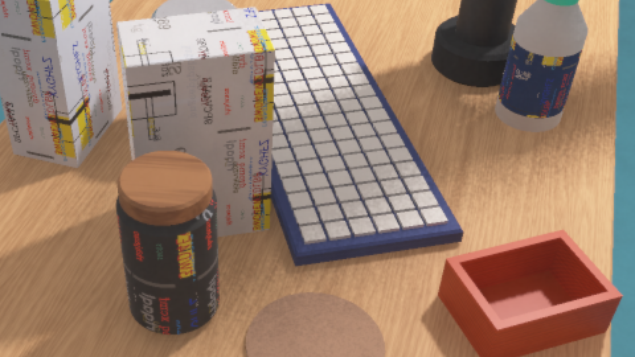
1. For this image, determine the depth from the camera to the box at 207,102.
56.5 cm.
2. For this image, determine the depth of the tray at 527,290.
62.1 cm.
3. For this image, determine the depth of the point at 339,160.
70.1 cm.
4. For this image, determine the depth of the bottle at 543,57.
72.7 cm.
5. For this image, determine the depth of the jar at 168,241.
50.7 cm.
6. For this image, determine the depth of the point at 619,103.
213.9 cm.
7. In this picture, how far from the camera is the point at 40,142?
69.2 cm.
